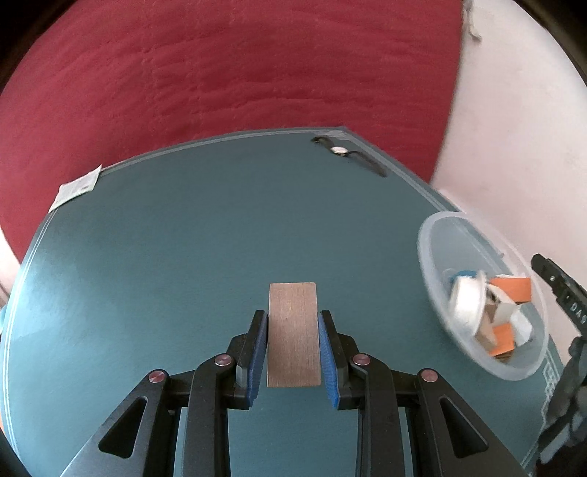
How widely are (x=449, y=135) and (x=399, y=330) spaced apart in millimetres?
909

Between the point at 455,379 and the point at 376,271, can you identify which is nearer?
the point at 455,379

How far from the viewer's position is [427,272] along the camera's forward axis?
17.3 centimetres

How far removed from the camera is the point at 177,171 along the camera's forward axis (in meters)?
0.325

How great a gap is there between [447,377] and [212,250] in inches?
9.84

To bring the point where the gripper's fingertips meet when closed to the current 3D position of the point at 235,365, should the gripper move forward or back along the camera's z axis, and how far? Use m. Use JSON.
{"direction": "back", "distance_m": 0.054}

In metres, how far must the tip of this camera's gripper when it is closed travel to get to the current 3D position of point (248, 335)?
0.040

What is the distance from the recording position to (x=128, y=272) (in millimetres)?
190

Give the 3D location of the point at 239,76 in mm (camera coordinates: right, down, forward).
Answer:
(-122, -399, 368)

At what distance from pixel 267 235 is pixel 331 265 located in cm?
7.3

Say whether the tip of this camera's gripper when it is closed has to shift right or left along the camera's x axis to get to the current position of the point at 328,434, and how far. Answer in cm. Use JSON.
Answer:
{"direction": "right", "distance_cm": 2.3}

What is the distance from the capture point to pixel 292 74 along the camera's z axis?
40.0 cm

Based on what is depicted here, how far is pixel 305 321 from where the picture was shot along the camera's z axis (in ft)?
0.381

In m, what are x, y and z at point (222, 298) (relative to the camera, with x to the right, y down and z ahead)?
(-0.061, 0.034, 0.183)

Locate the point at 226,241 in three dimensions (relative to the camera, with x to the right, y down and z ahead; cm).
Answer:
(-7.1, -1.6, 22.6)

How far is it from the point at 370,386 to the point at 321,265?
15.4 centimetres

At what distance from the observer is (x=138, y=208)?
0.260 meters

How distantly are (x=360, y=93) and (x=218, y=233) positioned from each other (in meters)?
0.546

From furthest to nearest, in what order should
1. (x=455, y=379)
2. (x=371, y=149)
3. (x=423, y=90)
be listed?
(x=423, y=90), (x=371, y=149), (x=455, y=379)

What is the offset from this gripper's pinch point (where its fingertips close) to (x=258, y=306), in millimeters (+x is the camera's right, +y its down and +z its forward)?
(-29, 5, 50)

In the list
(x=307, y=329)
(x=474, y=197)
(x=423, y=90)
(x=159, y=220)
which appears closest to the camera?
(x=307, y=329)

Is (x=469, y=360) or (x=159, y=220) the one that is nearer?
(x=469, y=360)

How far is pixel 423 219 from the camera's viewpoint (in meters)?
0.280

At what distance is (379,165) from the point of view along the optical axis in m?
0.383

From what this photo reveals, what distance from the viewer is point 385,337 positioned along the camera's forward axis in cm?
16.7

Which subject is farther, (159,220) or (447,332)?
(159,220)

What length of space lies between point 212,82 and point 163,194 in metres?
0.299
